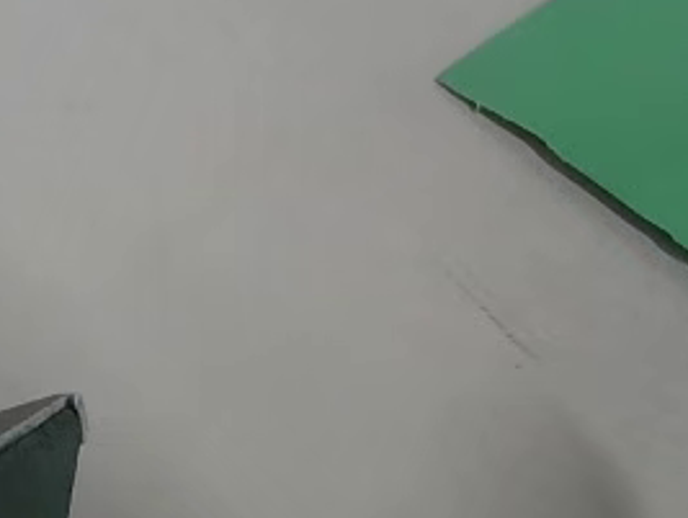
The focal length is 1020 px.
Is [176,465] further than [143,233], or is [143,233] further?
[143,233]

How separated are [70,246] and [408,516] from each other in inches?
2.53

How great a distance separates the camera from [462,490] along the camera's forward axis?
0.130 metres

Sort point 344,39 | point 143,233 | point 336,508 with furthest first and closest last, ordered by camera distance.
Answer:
point 344,39 > point 143,233 > point 336,508

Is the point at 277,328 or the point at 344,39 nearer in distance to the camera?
the point at 277,328

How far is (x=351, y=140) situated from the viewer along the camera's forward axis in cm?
17.2

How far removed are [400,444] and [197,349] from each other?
31 millimetres

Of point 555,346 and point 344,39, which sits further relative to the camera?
point 344,39

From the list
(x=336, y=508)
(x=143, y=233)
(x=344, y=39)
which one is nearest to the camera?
(x=336, y=508)

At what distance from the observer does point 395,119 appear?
17.6cm

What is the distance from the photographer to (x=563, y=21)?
0.197 metres

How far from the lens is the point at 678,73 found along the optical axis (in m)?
0.190

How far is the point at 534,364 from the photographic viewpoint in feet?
0.476

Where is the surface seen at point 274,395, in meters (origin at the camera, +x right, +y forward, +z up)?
(-0.009, 0.137, -0.019)

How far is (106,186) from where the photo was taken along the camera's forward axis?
159 millimetres

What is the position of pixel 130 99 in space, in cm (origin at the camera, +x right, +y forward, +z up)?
(-3.6, 17.3, 2.6)

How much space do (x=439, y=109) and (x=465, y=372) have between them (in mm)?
55

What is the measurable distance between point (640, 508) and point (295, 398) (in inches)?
1.90

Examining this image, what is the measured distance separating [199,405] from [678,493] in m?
0.065

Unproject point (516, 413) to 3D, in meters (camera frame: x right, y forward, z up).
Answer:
(0.024, 0.139, -0.022)

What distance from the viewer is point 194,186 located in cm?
16.1

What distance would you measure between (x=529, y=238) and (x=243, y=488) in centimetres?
6.3

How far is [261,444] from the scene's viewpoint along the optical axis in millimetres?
132
